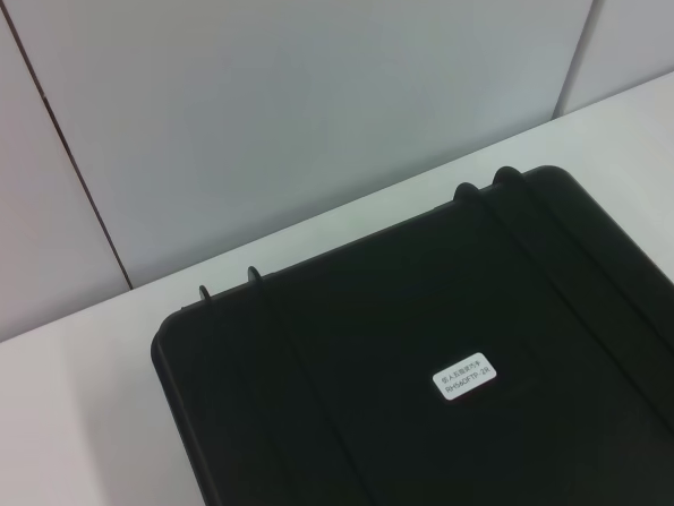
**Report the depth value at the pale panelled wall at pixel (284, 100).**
45.5 centimeters.

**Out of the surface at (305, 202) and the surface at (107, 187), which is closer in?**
The surface at (107, 187).

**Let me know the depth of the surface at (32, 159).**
39.9 centimeters.

